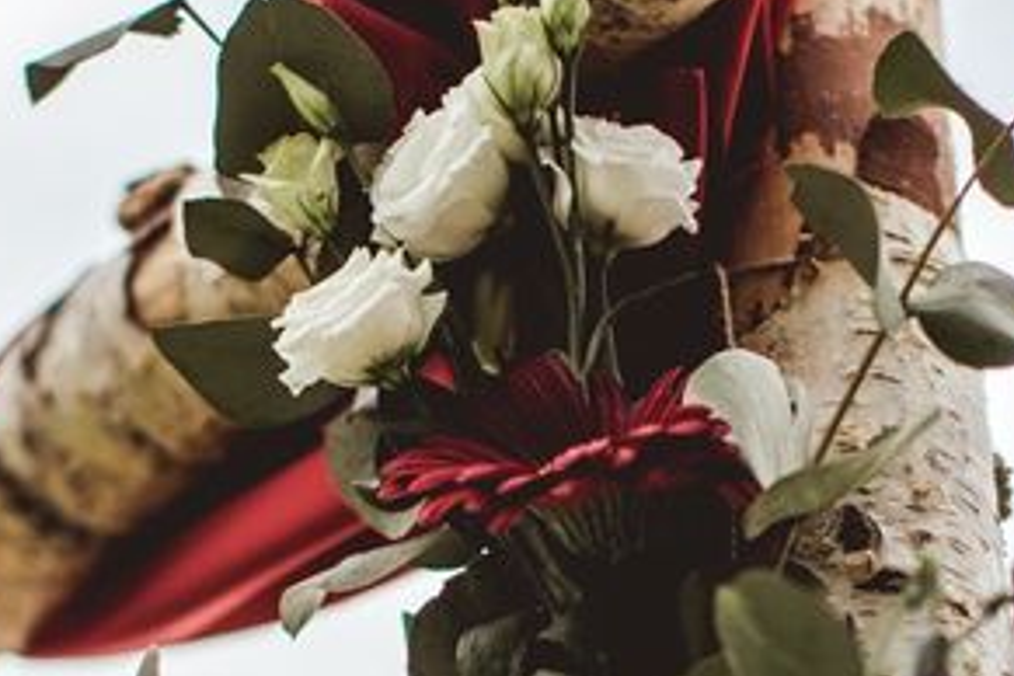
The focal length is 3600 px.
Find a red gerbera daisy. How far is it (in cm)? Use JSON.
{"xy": [559, 451], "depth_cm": 115.2}
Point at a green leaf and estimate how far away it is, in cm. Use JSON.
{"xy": [242, 371], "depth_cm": 122.5}
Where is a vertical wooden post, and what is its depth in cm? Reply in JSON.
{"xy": [838, 308], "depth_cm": 126.9}
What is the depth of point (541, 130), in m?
1.178
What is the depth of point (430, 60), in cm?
130.9
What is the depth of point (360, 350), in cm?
114.7
